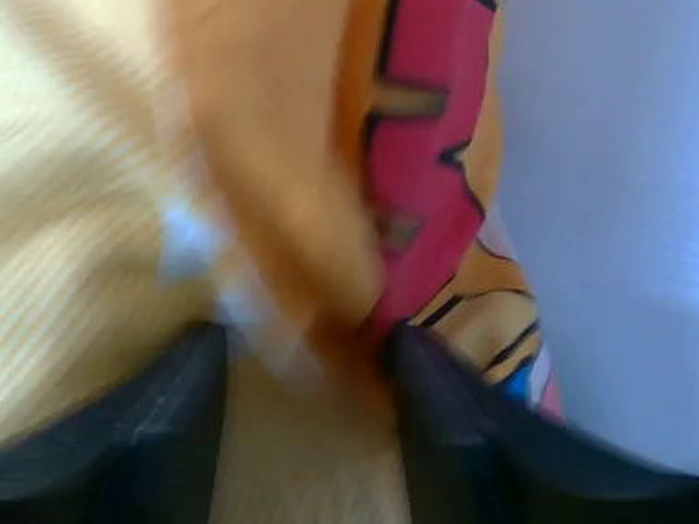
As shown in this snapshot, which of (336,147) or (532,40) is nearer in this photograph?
(336,147)

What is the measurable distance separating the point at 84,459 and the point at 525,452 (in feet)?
0.155

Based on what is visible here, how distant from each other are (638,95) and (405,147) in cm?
13.2

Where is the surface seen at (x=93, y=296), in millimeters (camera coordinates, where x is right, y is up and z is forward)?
(-46, -6, 126)

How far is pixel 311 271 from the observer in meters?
0.135

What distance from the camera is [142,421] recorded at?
3.49 inches

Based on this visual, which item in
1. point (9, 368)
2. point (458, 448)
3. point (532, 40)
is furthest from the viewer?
point (532, 40)

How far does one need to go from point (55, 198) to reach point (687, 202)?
194 mm

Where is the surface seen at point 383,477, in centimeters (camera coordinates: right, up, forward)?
(0.6, -4.1, 13.8)

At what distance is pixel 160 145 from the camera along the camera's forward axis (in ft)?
0.418

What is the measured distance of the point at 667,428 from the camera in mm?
239

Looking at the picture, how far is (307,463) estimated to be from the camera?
0.446 ft

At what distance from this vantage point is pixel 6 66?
5.39 inches

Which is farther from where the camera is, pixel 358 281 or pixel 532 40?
pixel 532 40

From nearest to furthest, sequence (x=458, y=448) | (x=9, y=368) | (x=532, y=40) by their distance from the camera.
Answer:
1. (x=458, y=448)
2. (x=9, y=368)
3. (x=532, y=40)

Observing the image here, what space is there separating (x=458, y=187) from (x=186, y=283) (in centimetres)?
6.3

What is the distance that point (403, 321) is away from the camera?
141 mm

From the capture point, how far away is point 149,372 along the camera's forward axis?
10.8cm

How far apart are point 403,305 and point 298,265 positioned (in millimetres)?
28

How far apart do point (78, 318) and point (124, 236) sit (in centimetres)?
1.7

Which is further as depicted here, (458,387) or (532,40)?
(532,40)

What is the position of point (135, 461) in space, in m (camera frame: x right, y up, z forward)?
(-0.023, -0.021, 0.076)

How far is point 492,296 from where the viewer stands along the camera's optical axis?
0.564 feet
